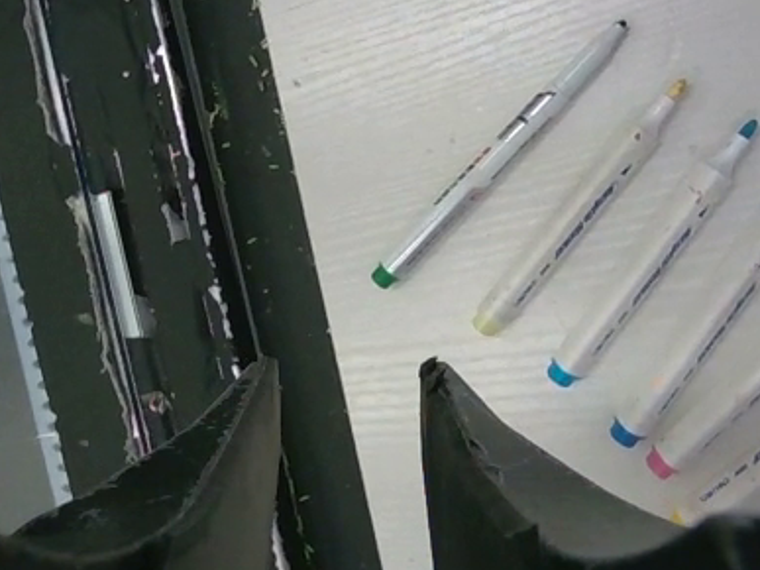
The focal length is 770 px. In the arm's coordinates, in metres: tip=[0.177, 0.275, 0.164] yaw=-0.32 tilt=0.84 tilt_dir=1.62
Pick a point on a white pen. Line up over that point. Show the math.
White pen: pixel (470, 185)
Spot straight below the gripper: (502, 286)
Error right in the image ≈ -0.012 m
Error up in the image ≈ 0.037 m
Image right, in the arm's axes = (cos(yaw), sin(yaw)) = (cos(-0.32), sin(-0.32)) = (0.949, -0.315)
Image up, in the arm's axes = (-sin(yaw), cos(yaw)) = (0.315, 0.949)
Move = error right × image right + error up × image up = -0.012 × (0.949, -0.315) + 0.037 × (0.315, 0.949) = (0.000, 0.039) m
Target = tip + move = (0.177, 0.275) + (0.000, 0.039) = (0.177, 0.314) m
Distance to move = √(0.000² + 0.039²) = 0.039 m
Lined up already (within 0.02 m)? 0.039 ≥ 0.02, so no
